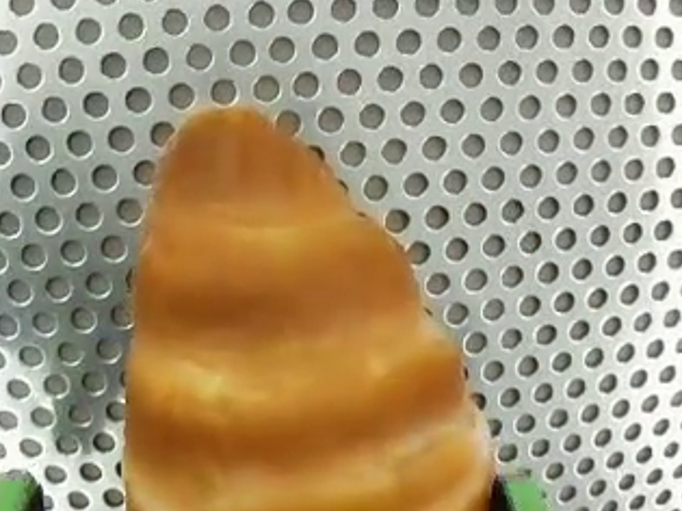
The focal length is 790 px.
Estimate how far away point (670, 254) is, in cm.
16.0
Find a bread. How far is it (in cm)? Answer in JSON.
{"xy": [310, 470], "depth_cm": 11.8}
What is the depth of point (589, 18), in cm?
14.4
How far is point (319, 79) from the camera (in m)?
0.145
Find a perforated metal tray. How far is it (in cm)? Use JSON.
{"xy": [598, 7], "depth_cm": 14.4}
